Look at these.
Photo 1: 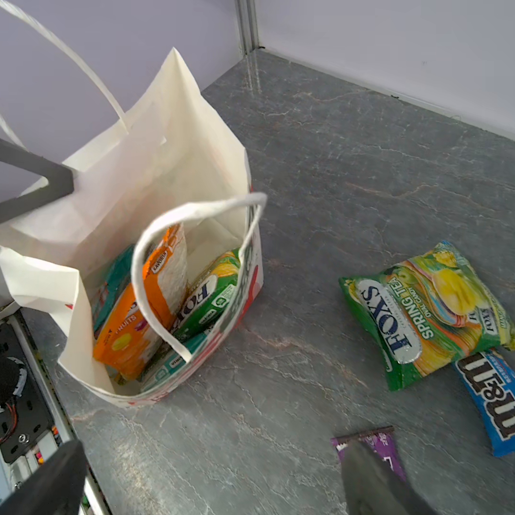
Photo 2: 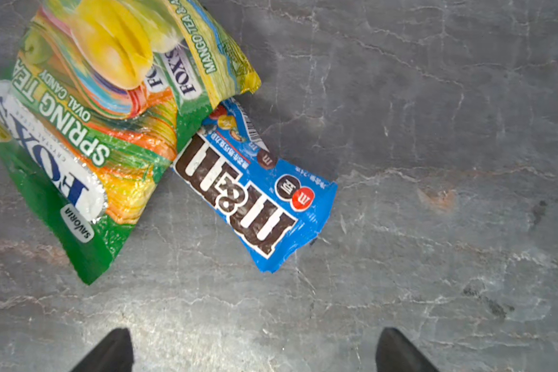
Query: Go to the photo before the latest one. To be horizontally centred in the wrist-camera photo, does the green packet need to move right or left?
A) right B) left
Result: B
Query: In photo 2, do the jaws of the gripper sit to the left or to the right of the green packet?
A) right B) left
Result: A
